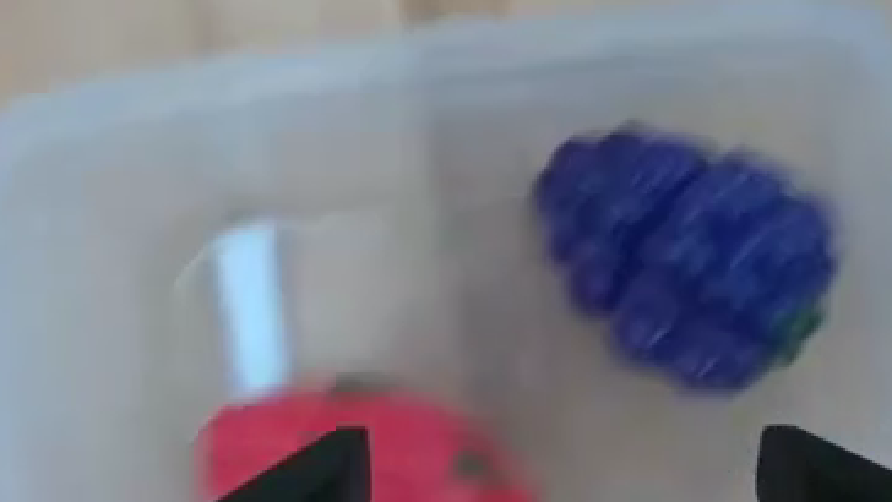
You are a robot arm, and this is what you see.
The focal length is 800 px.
How long is a straight line from the fingertips to the dark purple berry? I need it in m. Tell me briefly.
Around 0.053 metres to the dark purple berry.
